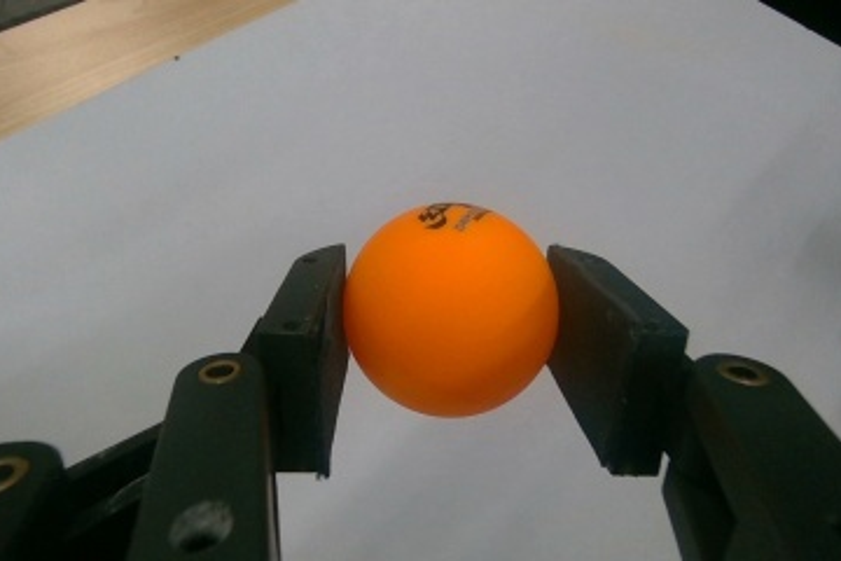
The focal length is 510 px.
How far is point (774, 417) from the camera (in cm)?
6.2
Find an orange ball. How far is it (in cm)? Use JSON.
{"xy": [452, 302], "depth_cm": 8.5}
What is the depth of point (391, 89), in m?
0.30
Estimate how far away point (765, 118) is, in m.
0.34
